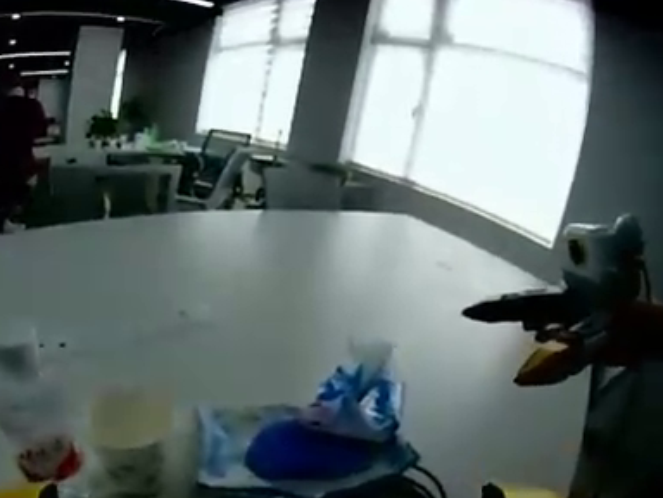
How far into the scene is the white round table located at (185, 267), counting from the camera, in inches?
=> about 25.5 inches
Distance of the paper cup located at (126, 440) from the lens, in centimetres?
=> about 20.8 centimetres
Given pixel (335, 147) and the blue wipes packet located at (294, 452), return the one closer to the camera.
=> the blue wipes packet located at (294, 452)
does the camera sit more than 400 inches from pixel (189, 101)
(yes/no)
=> no
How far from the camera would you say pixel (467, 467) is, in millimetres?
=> about 330 millimetres
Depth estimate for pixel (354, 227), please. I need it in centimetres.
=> about 108.6 centimetres
